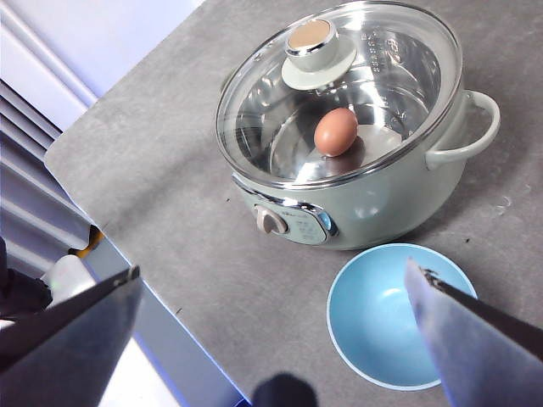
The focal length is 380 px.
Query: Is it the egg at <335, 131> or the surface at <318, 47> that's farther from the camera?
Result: The egg at <335, 131>
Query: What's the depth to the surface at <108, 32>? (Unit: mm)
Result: 1282mm
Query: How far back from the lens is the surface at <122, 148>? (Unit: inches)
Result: 27.1in
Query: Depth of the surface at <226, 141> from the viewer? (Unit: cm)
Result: 40.1cm
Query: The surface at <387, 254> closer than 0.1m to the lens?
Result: No
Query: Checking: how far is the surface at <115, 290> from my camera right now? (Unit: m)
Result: 0.108m
